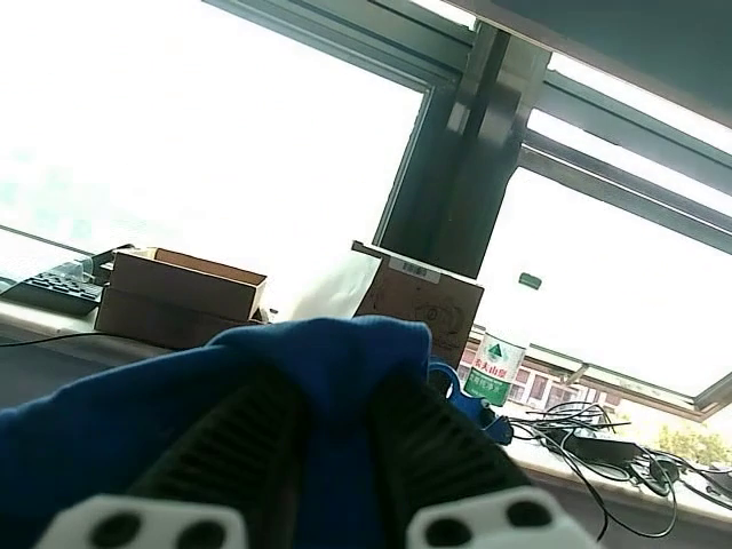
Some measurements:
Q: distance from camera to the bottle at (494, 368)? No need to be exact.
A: I'd estimate 0.71 meters.
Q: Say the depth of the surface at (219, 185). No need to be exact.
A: Depth: 0.87 meters.
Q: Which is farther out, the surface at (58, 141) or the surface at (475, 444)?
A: The surface at (58, 141).
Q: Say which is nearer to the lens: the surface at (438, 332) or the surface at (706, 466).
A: The surface at (438, 332), it seems.
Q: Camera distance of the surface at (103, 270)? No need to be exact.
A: 0.69 meters.
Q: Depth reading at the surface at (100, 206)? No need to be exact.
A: 0.85 meters or so.
